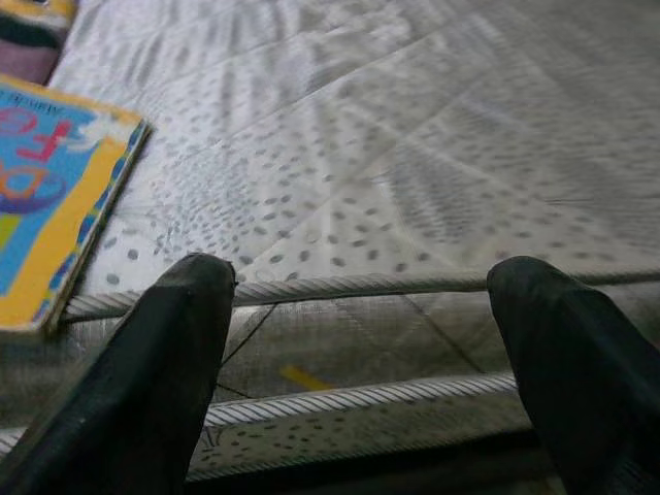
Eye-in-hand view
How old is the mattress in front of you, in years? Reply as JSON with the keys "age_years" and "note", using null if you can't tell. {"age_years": null, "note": "The mattress's age can't be told from the photo."}
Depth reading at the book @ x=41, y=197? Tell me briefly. Close to 23.2cm.
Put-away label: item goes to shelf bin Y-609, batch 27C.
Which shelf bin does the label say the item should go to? The label says the item should go to shelf bin Y-609.
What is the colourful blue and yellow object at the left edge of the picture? It is a book with a blue and yellow cover.
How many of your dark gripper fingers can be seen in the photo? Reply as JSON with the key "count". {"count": 2}
